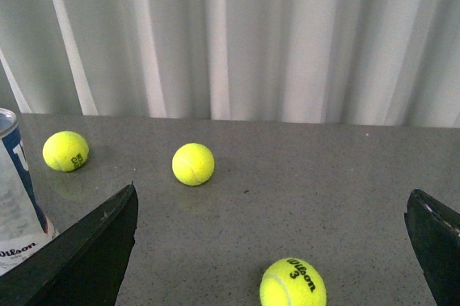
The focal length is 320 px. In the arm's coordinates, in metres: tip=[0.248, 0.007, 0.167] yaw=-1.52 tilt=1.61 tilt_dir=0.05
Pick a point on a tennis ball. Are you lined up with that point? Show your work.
Tennis ball: pixel (292, 287)
Going straight down, the gripper lands: below the picture
Error right in the picture ≈ 0.036 m
Error up in the picture ≈ 0.124 m
Picture right, in the arm's axes = (cos(yaw), sin(yaw)) = (cos(-1.52), sin(-1.52)) = (0.051, -0.999)
Picture up, in the arm's axes = (-sin(yaw), cos(yaw)) = (0.999, 0.051)
Move = error right × picture right + error up × picture up = 0.036 × (0.051, -0.999) + 0.124 × (0.999, 0.051) = (0.126, -0.030) m
Target = tip + move = (0.248, 0.007) + (0.126, -0.030) = (0.374, -0.023) m
Length of the move = √(0.126² + (-0.030)²) = 0.130 m
Lined up (within 0.02 m)? 0.130 ≥ 0.02, so no
